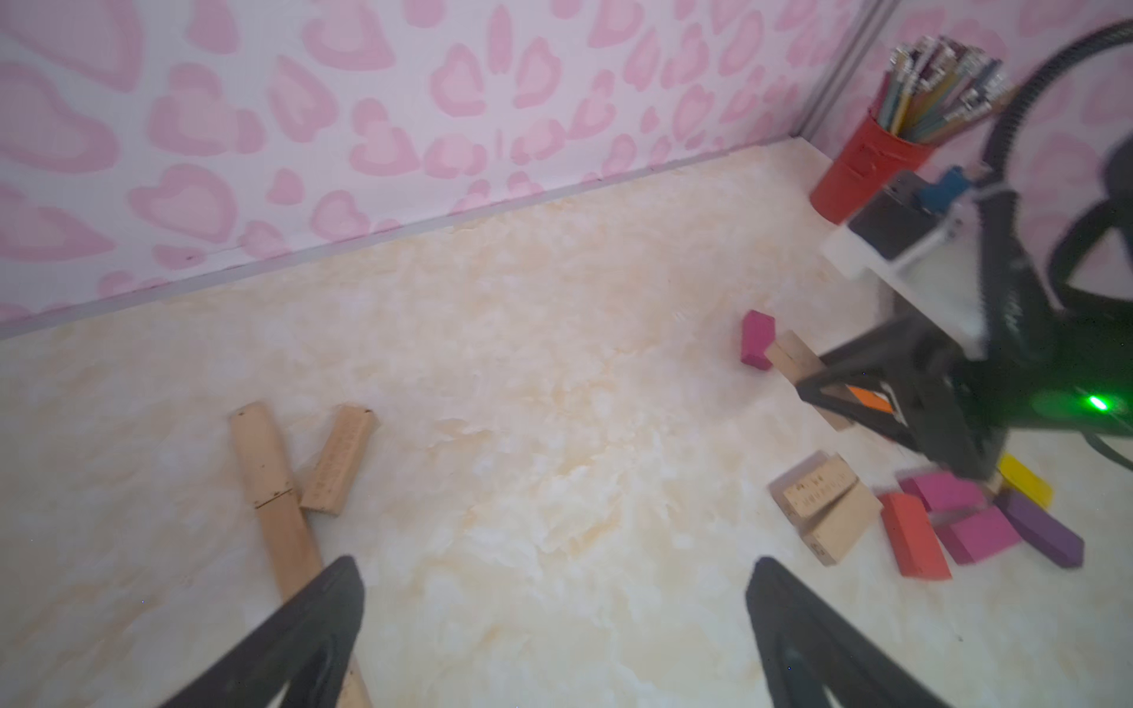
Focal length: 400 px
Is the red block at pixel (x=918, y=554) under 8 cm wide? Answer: yep
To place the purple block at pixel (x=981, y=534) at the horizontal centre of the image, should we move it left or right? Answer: left
